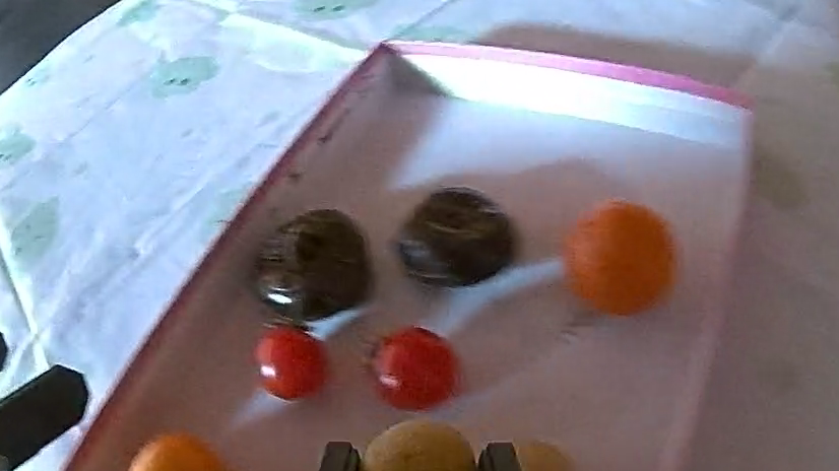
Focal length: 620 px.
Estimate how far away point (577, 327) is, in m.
0.22
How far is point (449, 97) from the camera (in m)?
0.30
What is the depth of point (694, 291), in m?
0.21
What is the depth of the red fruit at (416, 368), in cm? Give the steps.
Physical size ~ 2.7 cm
Opposite edges: (374, 379), (456, 358)
Apparent size = sqrt((456 - 374)**2 + (379 - 358)**2) = 85 px
Depth = focal length * physical size / apparent size = 620 * 2.7 / 85 = 19.7 cm
